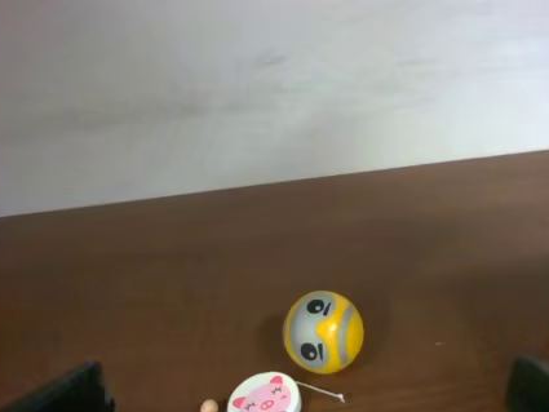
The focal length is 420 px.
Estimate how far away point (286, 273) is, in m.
0.43
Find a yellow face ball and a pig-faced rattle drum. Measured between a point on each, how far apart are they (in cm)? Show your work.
Yellow face ball: pixel (324, 322), depth ≈ 28.2 cm
Pig-faced rattle drum: pixel (264, 404), depth ≈ 28.1 cm
Offset in the image plane ≈ 6.9 cm
Depth offset = 28.2 − 28.1 = 0.1 cm
Distance = √(offset in the image plane² + depth offset²) = √(6.9² + 0.1²) = 6.9 cm
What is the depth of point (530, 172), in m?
0.56
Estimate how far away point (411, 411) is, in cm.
27.6
